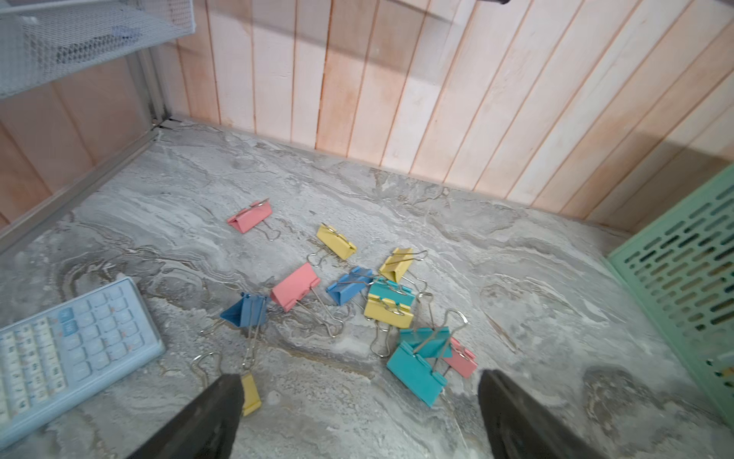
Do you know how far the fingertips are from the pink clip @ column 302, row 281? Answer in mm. 191 mm.
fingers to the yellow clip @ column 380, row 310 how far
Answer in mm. 181 mm.
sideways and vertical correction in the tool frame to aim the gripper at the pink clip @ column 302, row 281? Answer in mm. Left 63 mm and down 78 mm.
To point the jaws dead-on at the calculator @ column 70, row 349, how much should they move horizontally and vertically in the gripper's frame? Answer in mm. Left 214 mm and down 68 mm.
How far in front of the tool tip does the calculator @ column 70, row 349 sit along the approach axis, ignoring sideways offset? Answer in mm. 71 mm.
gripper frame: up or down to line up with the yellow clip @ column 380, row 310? Down.
